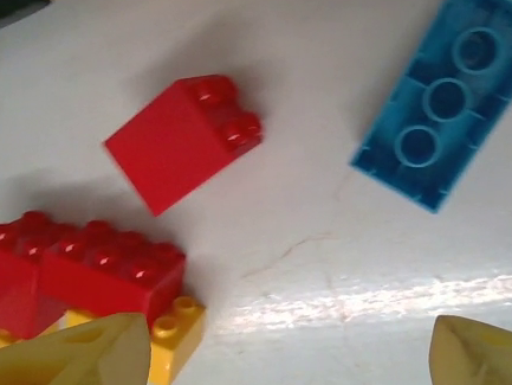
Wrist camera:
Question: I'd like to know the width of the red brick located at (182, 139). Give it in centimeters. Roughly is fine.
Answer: 3 cm.

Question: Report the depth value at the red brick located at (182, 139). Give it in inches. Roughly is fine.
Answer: 6 in.

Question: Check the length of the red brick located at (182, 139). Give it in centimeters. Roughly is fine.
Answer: 5 cm.

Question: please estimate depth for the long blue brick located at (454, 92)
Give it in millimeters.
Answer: 138 mm.

